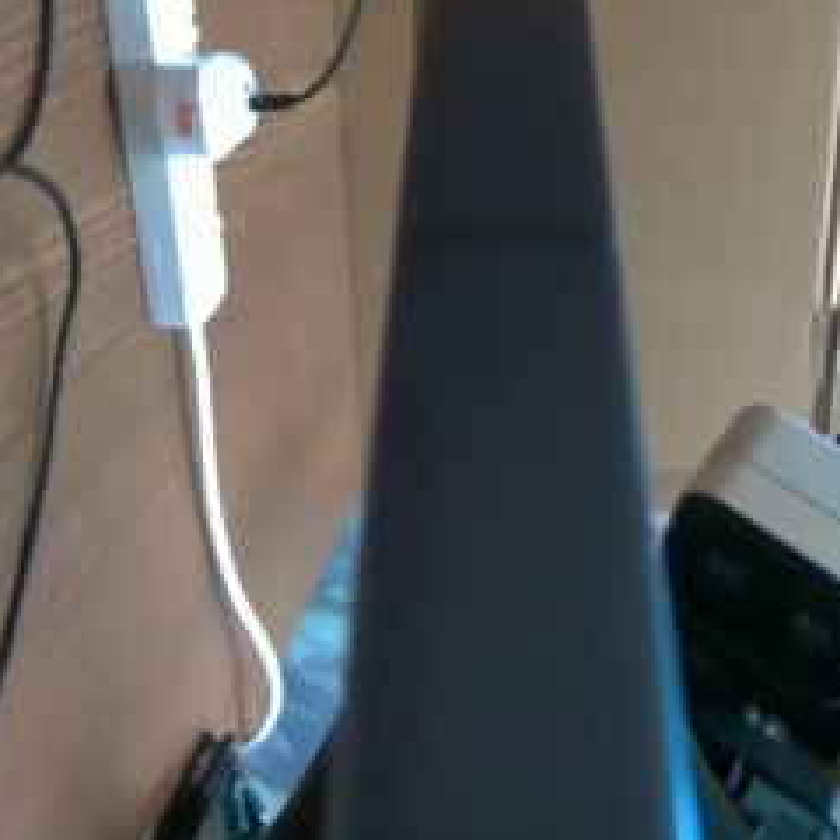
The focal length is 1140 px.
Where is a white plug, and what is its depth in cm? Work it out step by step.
Location: (183, 89)
Opposite edges: (122, 141), (254, 123)
Size in pixels = sqrt((254 - 122)^2 + (141 - 123)^2) = 133 px
True size: about 6.8 cm
Distance = focal length * true size / size in pixels = 1140 * 6.8 / 133 = 58.3 cm
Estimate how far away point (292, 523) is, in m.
0.89
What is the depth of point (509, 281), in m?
0.09
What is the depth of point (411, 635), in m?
0.07
